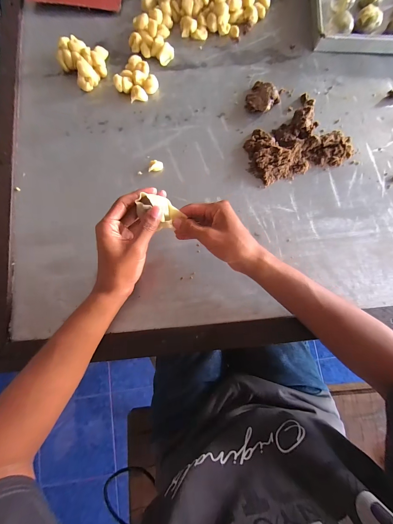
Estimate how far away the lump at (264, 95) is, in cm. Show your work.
Endpoints: (245, 97), (280, 97)
Physical size ≈ 6.0 cm
Size in the image = 280 - 245 = 35 px
Focal length ≈ 230 px
Depth = focal length * physical size / size in the image = 230 * 6.0 / 35 = 39.4 cm
